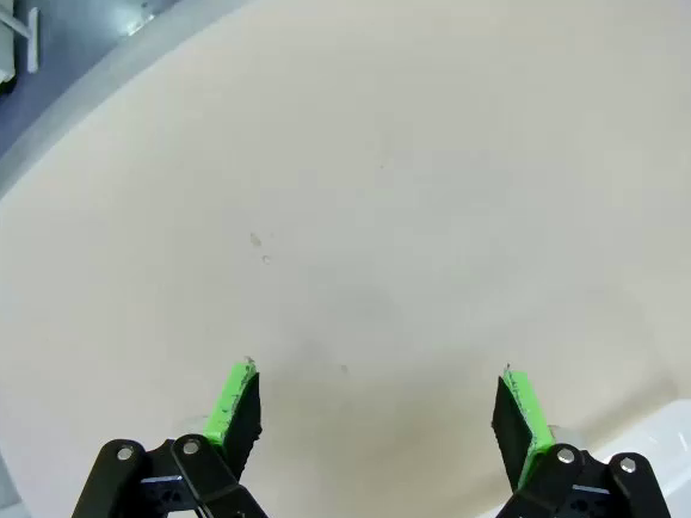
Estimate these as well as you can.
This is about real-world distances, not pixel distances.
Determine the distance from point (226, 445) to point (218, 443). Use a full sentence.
Measured point to point, point (226, 445) and point (218, 443) are 0.3 cm apart.
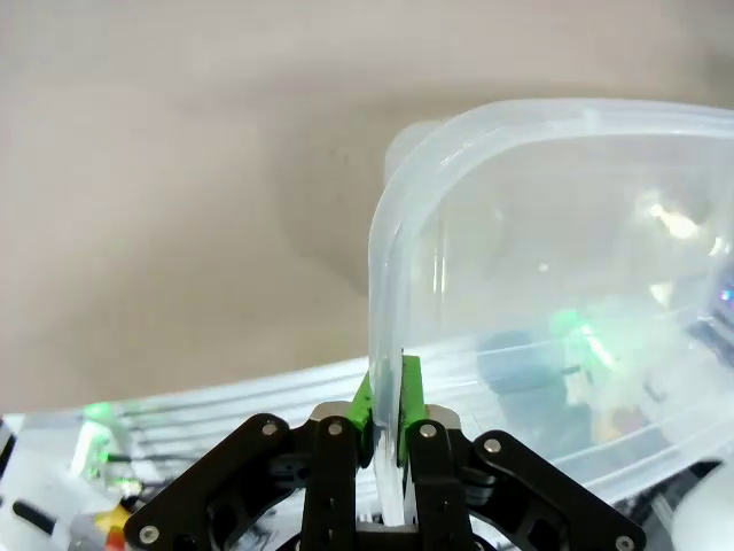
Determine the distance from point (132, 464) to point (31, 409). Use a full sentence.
Measured point to point, point (132, 464) and point (31, 409) are 24.2 cm apart.
